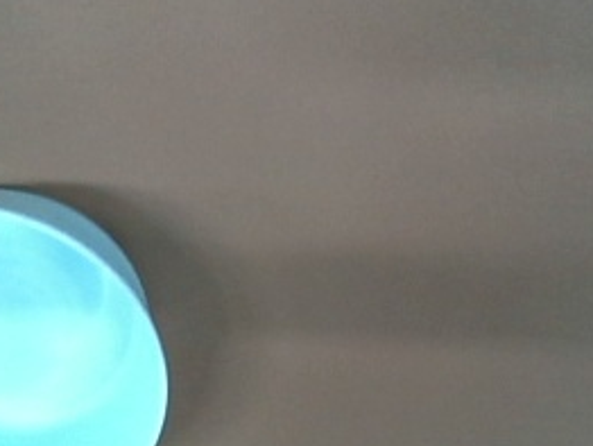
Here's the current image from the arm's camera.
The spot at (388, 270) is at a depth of 0.308 meters.
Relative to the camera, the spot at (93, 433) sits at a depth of 0.310 meters.
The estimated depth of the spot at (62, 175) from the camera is 0.290 meters.
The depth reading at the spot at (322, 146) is 0.289 meters.
